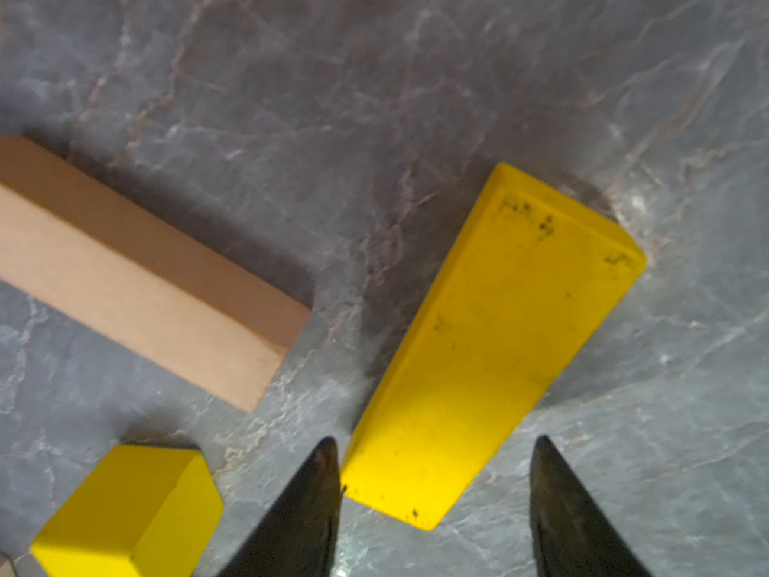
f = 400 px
Laterally, the flat yellow bar at pixel [493, 345] lies away from the gripper tips by 12 mm right.
Aiming the end effector at the flat yellow bar at pixel [493, 345] requires, in the camera image, a move up.
